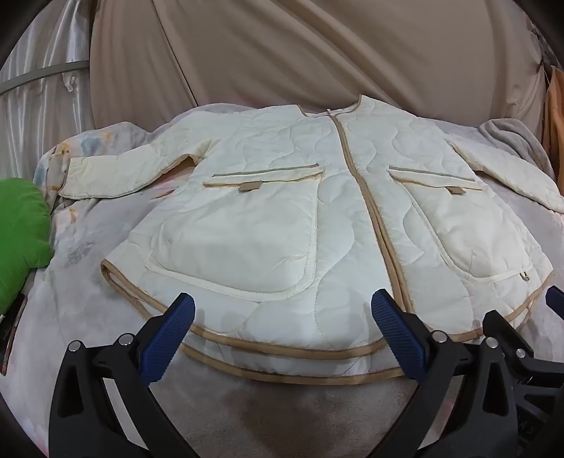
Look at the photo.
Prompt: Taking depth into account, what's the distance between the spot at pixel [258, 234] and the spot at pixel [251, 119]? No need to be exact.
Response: about 423 millimeters

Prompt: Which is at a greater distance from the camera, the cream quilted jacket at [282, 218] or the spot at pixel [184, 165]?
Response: the spot at pixel [184, 165]

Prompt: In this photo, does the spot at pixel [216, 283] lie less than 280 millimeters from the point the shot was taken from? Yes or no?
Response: yes

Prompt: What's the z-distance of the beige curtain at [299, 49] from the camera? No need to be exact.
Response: about 388 millimeters

